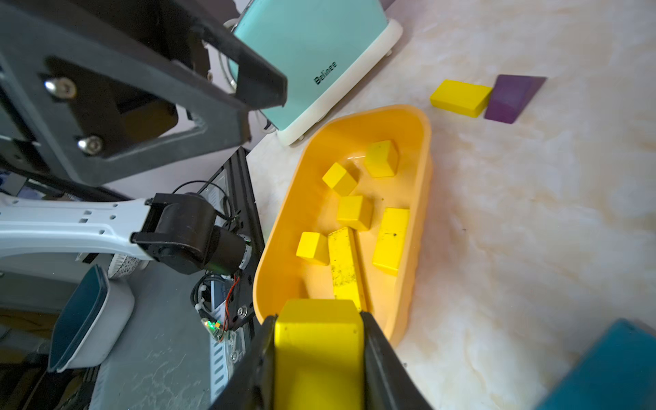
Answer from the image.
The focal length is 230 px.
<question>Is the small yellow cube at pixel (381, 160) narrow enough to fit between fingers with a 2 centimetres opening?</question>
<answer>No</answer>
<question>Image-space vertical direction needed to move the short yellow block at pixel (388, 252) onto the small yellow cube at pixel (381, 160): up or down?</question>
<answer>up</answer>
